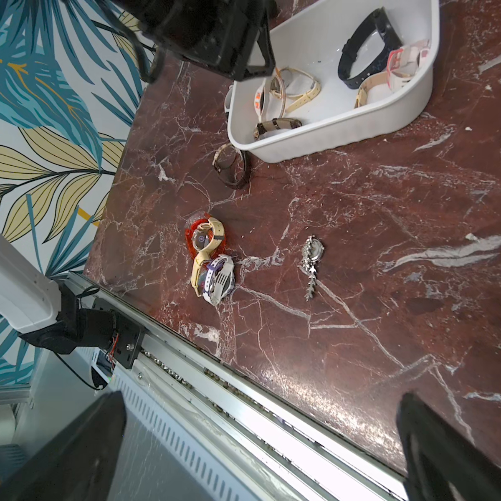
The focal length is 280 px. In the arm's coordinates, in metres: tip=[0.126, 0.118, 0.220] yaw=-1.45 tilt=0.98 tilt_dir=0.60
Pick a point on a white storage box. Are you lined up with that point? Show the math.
White storage box: at (308, 40)
Going straight down, the gripper lands at: (389, 379)
Gap right in the image ≈ -0.034 m
Gap up in the image ≈ 0.395 m
Image right, in the arm's axes = (cos(yaw), sin(yaw)) = (cos(-1.45), sin(-1.45)) = (0.121, -0.993)
Image up, in the arm's axes = (-sin(yaw), cos(yaw)) = (0.993, 0.121)
Move = gap right × image right + gap up × image up = -0.034 × (0.121, -0.993) + 0.395 × (0.993, 0.121) = (0.388, 0.082) m
Goal = tip + move = (0.126, 0.118) + (0.388, 0.082) = (0.514, 0.200) m
Length of the move = √(0.388² + 0.082²) = 0.397 m
Lined up (within 0.02 m)? 0.397 ≥ 0.02, so no
